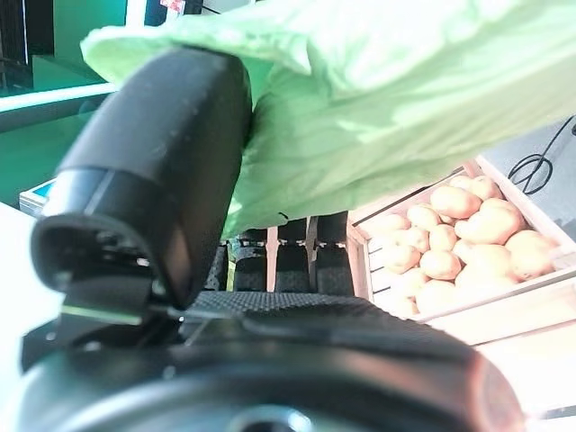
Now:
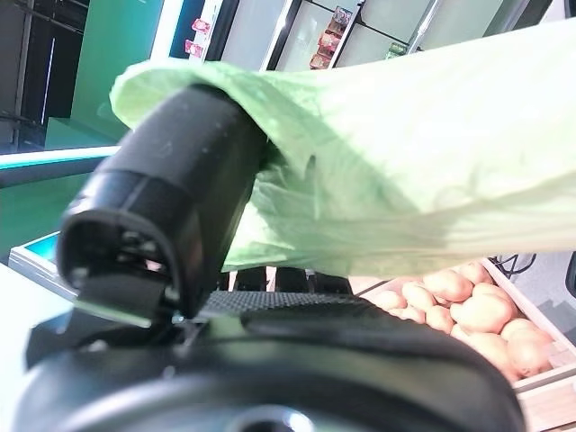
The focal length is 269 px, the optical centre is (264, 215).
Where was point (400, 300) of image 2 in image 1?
[405, 222]
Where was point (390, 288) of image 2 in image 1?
[395, 212]
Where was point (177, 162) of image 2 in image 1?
moved
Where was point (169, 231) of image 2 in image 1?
on the gripper
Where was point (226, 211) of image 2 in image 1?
on the gripper
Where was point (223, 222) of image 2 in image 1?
on the gripper
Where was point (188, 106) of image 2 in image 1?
moved
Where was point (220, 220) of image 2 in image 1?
on the gripper
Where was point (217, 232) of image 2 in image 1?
on the gripper
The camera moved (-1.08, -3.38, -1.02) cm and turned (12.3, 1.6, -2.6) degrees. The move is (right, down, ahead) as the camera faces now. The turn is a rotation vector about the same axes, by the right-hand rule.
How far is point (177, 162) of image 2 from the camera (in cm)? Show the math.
Same point in image 1: it moved, so can't triangulate
Depth ≈ 5.9 cm
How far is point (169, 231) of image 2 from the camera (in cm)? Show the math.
Same point in image 1: it moves with the camera, so can't triangulate
Depth ≈ 5.1 cm
